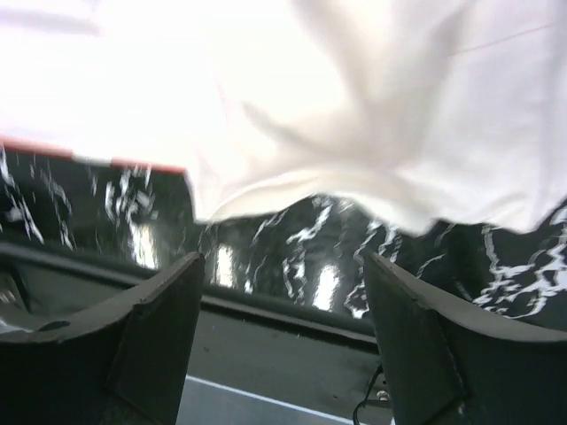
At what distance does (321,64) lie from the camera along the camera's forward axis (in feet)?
0.70

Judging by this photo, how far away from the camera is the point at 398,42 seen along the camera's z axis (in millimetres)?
201

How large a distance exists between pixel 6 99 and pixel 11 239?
167 millimetres

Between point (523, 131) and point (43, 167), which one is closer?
point (523, 131)

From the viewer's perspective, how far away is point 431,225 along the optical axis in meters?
0.26

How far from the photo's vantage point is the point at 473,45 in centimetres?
19.3

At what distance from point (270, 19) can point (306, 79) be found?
4.0 cm

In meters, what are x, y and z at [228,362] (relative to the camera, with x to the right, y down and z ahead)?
(-0.067, 0.167, 0.394)

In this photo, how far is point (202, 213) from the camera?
25.6 cm

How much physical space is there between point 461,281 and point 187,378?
0.34 m

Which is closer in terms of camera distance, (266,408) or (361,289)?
(361,289)

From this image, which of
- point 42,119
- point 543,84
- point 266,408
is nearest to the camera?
point 543,84

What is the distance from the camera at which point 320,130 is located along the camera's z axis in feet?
0.77

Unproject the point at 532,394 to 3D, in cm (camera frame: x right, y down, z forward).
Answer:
(3.8, 2.8, 5.3)

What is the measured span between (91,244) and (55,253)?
0.05 m

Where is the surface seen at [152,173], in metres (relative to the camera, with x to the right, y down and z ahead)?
(-0.112, -0.035, 0.287)

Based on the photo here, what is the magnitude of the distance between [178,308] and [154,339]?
2.0 cm

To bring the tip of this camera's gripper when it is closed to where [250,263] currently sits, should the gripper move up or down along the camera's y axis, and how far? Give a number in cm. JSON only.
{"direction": "down", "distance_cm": 2.3}

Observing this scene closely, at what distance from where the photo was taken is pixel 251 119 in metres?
0.24

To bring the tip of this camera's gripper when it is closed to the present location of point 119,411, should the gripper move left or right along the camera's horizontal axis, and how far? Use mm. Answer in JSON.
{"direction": "left", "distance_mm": 35}

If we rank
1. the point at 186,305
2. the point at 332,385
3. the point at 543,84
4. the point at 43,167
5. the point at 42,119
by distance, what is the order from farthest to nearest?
the point at 332,385 → the point at 43,167 → the point at 42,119 → the point at 543,84 → the point at 186,305

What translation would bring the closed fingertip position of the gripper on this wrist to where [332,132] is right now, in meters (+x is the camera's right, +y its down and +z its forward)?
(0.033, -0.076, 0.085)

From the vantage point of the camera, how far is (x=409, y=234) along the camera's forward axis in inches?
10.50

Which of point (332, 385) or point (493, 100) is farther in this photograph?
point (332, 385)

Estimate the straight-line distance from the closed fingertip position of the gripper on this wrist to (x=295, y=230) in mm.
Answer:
138

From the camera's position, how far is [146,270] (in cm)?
34.9

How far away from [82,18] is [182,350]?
23.0 cm
